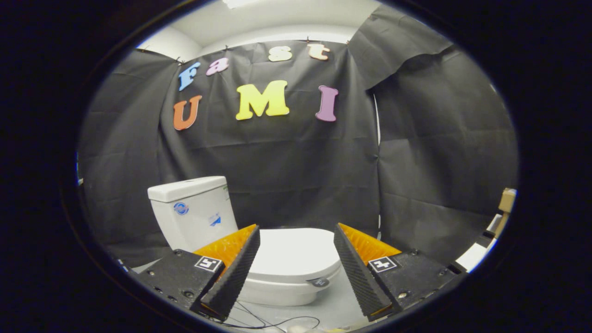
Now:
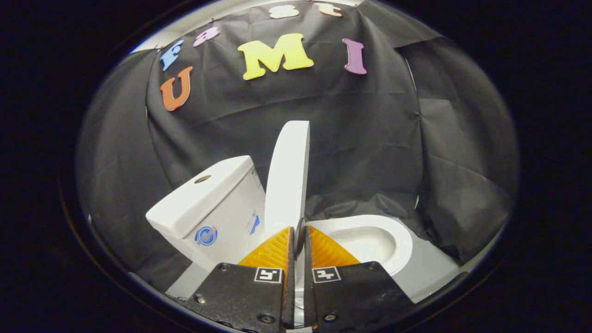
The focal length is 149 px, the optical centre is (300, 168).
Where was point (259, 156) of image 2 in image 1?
[237, 184]
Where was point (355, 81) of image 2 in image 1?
[324, 128]
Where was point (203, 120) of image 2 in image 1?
[201, 146]
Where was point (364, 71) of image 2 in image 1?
[334, 118]
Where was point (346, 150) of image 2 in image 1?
[310, 188]
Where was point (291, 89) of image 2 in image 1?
[270, 133]
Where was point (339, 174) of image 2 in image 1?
[303, 209]
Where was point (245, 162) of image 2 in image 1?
[221, 179]
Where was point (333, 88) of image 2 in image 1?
[303, 135]
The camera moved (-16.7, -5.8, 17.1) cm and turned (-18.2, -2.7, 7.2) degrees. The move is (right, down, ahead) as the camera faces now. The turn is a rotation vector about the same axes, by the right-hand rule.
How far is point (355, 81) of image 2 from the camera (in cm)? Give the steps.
Same point in image 1: (324, 128)
Lens distortion: too large to triangulate
Estimated depth ≈ 67.6 cm
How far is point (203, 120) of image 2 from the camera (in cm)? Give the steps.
Same point in image 1: (201, 146)
Lens distortion: too large to triangulate
Estimated depth ≈ 75.0 cm
